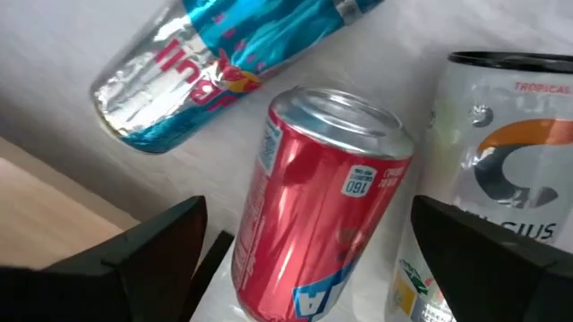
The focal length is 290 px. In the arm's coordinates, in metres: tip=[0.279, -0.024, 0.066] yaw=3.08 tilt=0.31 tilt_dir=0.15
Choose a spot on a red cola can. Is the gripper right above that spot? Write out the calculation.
Red cola can: at (312, 215)
Spot straight below the gripper: (313, 208)
Error right in the picture ≈ -0.001 m
Error up in the picture ≈ -0.003 m
Picture right, in the arm's axes = (cos(yaw), sin(yaw)) = (cos(3.08), sin(3.08)) = (-0.998, 0.062)
Picture up, in the arm's axes = (-sin(yaw), cos(yaw)) = (-0.062, -0.998)
Move = error right × picture right + error up × picture up = -0.001 × (-0.998, 0.062) + (-0.003) × (-0.062, -0.998) = (0.001, 0.003) m
Target = tip + move = (0.279, -0.024) + (0.001, 0.003) = (0.280, -0.021) m
Distance to move = √(0.001² + 0.003²) = 0.003 m
Lined up (within 0.02 m)? 0.003 < 0.02, so yes
